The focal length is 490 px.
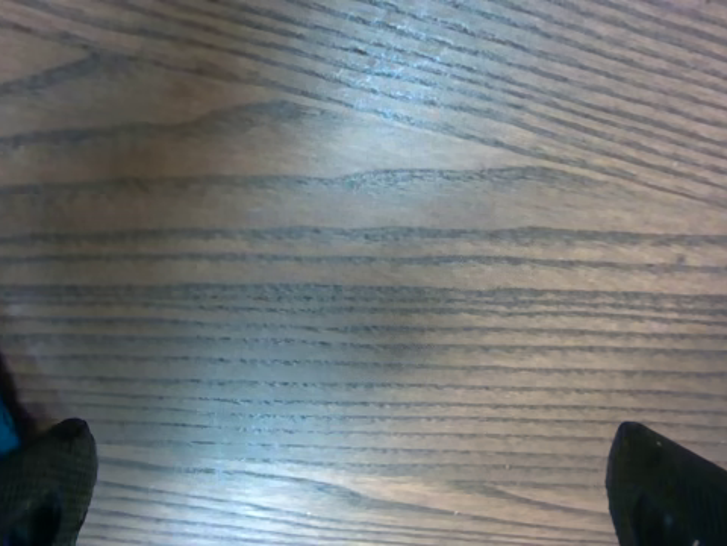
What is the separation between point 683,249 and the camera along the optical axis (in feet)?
0.566

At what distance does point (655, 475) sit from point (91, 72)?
153mm

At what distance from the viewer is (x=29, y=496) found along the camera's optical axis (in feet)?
0.240

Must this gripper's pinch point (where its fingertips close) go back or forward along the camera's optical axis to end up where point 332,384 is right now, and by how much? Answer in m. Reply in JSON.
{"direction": "forward", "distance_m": 0.072}

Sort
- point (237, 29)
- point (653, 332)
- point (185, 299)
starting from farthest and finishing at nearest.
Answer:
point (653, 332) → point (185, 299) → point (237, 29)

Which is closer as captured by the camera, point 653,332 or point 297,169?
point 297,169

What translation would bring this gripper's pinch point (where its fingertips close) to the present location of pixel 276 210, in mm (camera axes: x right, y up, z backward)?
(-21, 53, -50)

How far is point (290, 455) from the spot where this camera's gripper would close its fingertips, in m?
0.087

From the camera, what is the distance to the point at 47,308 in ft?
0.468

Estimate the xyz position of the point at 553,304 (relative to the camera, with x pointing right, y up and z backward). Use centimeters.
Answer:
(6.5, -1.1, -17.1)

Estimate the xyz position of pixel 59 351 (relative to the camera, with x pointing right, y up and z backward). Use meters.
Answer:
(-0.094, -0.024, -0.147)

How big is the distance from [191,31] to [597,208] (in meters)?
0.133

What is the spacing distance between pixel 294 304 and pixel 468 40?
9.2cm

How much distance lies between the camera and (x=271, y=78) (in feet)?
0.438

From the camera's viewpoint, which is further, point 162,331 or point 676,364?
point 676,364

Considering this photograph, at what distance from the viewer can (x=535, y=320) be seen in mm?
172

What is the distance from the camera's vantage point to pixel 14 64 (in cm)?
12.2

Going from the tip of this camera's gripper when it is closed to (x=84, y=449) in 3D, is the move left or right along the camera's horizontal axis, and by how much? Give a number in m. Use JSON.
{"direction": "left", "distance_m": 0.047}

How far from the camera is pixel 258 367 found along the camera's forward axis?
0.526 ft

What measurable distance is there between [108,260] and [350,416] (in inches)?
3.69

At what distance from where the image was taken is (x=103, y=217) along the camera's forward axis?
13.7 centimetres

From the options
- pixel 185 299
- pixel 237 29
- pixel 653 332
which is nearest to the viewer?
pixel 237 29

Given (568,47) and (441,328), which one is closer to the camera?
(568,47)

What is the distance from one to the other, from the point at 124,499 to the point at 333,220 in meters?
0.123

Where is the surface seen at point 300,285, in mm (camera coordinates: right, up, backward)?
(-20, -4, -154)

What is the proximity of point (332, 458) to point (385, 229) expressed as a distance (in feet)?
0.280

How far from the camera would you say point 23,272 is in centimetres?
13.8
